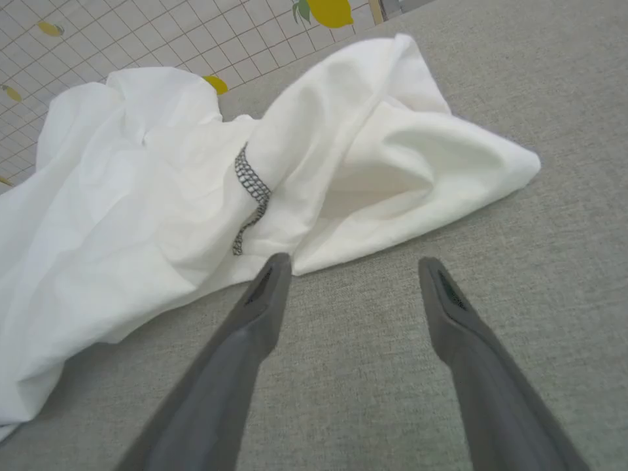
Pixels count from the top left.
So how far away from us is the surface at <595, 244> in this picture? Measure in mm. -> ~120 mm.
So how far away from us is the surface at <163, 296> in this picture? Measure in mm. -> ~167 mm.
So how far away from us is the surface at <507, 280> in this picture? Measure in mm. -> ~125 mm.
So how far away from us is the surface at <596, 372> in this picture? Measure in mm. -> ~103 mm.
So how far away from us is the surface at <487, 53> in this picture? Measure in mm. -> ~194 mm.
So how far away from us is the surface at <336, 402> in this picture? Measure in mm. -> ~129 mm.
